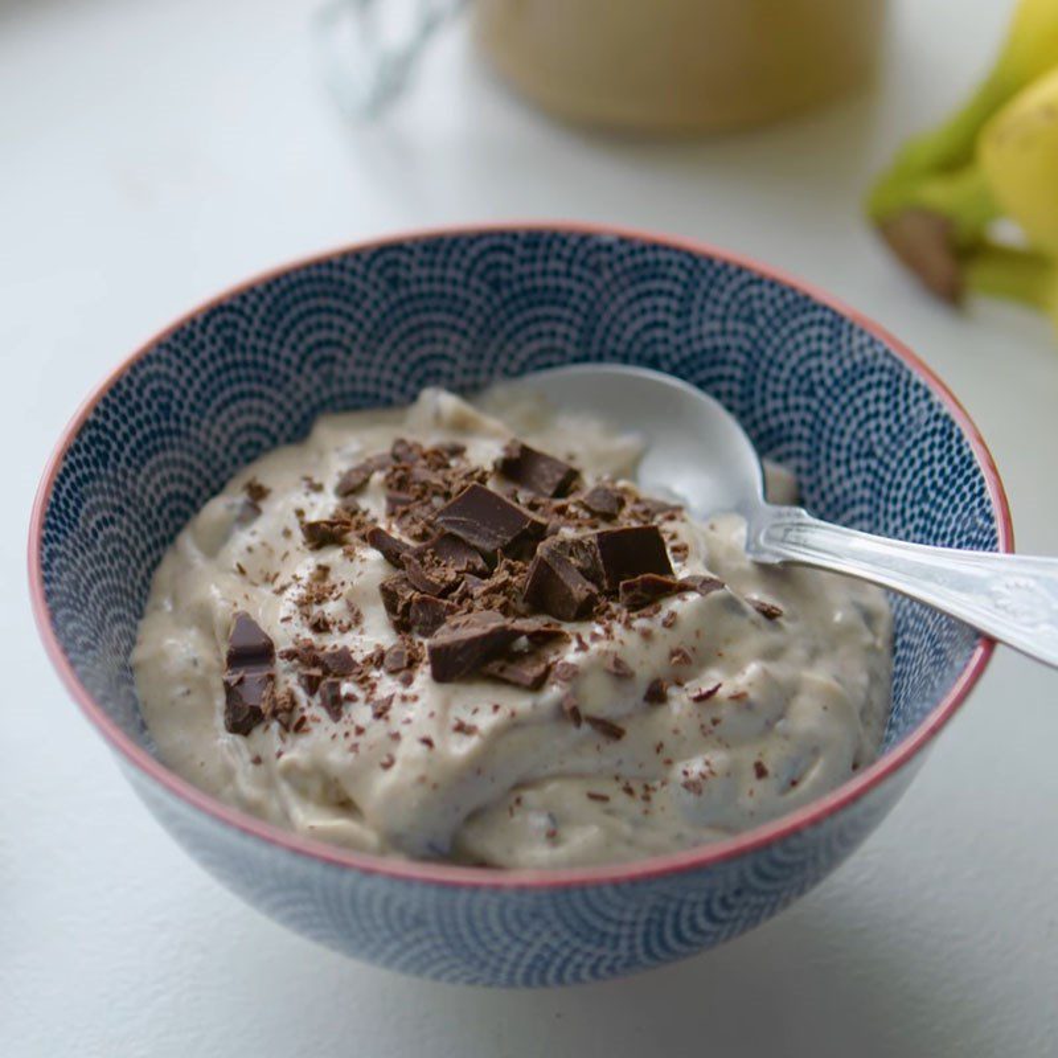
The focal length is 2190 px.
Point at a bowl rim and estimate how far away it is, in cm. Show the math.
Location: (517, 876)
Endpoints: (35, 618), (1013, 545)
Span in the image = sqrt((1013 - 35)^2 + (618 - 545)^2) = 981 px
Real span: about 13.2 cm
Depth = focal length * real span / span in the image = 2190 * 13.2 / 981 = 29.5 cm
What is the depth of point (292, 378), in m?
0.395
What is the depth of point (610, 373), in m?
0.399
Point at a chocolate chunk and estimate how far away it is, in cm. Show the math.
Location: (489, 521)
Endpoints: (441, 508), (541, 536)
Span in the image = sqrt((541 - 441)^2 + (536 - 508)^2) = 104 px
Real span: about 1.7 cm
Depth = focal length * real span / span in the image = 2190 * 1.7 / 104 = 35.8 cm
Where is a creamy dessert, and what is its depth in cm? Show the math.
Location: (497, 650)
Endpoints: (148, 607), (889, 697)
Span in the image = sqrt((889 - 148)^2 + (697 - 607)^2) = 746 px
Real span: about 11.4 cm
Depth = focal length * real span / span in the image = 2190 * 11.4 / 746 = 33.5 cm
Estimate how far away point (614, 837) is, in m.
0.314
